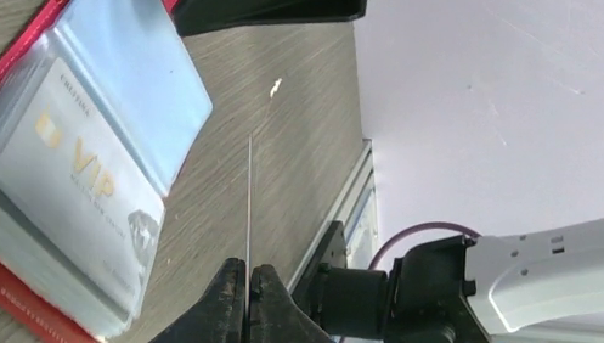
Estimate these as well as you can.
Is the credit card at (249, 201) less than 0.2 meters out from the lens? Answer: no
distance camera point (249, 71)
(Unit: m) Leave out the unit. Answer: 0.361
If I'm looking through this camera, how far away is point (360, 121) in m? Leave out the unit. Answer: 0.693
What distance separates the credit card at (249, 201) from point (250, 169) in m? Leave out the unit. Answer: 0.022
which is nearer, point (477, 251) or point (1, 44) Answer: point (1, 44)
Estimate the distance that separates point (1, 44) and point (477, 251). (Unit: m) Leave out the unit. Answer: 0.368
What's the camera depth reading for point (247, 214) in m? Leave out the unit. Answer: 0.357
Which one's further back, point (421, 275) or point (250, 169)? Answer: point (421, 275)
